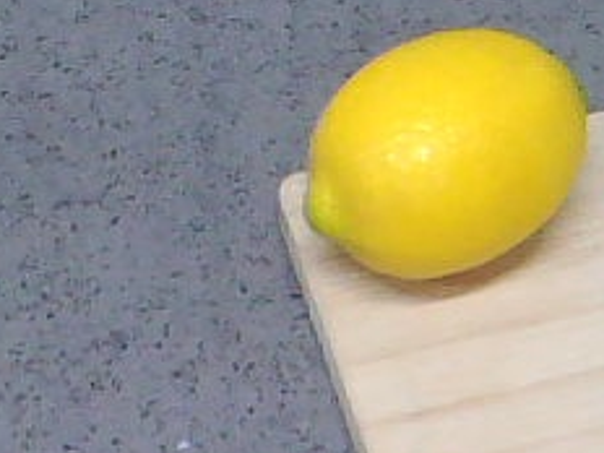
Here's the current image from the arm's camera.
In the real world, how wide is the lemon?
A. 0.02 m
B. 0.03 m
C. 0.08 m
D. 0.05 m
C.

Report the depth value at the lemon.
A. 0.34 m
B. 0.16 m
A.

